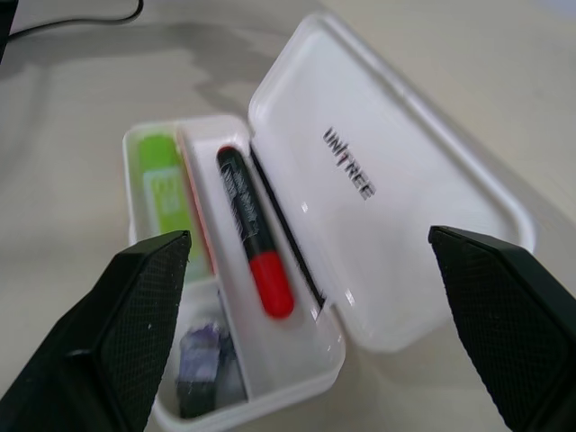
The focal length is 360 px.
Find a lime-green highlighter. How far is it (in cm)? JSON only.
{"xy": [171, 206], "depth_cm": 15.4}
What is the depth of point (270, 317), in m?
0.14
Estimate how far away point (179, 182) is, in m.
0.16
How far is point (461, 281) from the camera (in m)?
0.08
